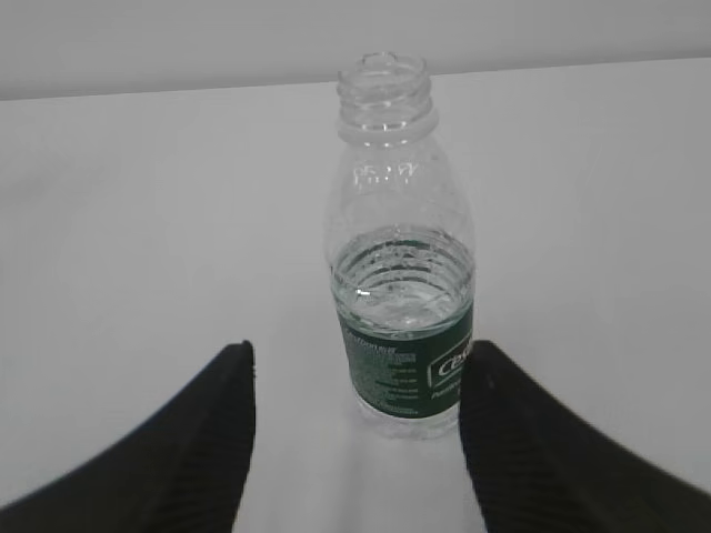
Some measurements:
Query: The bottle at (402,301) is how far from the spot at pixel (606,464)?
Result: That's roughly 13.0 cm.
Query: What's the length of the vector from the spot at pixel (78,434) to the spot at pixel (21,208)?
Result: approx 24.9 cm
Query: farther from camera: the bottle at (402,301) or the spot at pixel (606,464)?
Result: The bottle at (402,301), it's more distant.
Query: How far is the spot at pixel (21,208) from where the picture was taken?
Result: About 45.4 cm.
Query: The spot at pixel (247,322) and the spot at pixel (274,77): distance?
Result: Roughly 34.1 cm.
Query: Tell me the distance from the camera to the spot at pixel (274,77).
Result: The camera is 58.4 cm from the spot at pixel (274,77).
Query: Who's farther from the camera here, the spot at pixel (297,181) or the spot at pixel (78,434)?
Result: The spot at pixel (297,181) is deeper.
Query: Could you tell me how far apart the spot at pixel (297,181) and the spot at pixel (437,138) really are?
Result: Roughly 12.3 cm in a straight line.
